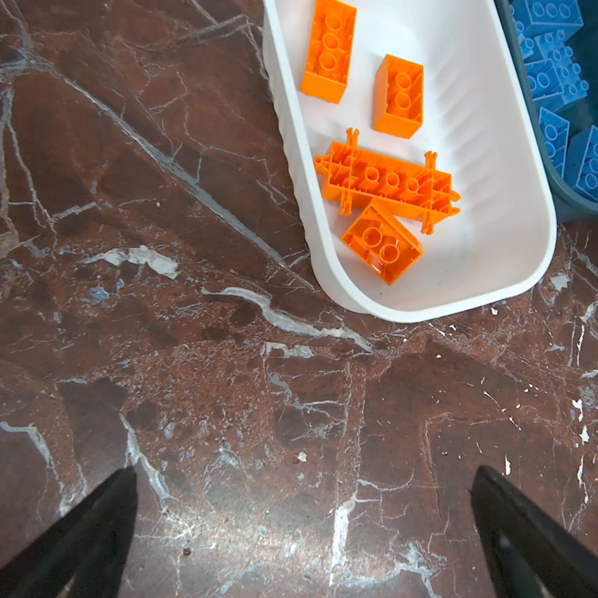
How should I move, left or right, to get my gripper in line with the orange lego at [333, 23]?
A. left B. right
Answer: B
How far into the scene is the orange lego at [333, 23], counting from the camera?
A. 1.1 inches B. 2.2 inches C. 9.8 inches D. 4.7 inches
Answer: C
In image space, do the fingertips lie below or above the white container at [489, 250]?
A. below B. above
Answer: A
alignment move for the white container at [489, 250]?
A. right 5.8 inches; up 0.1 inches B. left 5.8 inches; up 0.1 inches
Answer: A
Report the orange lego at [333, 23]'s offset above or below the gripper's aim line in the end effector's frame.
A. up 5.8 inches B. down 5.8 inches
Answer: A
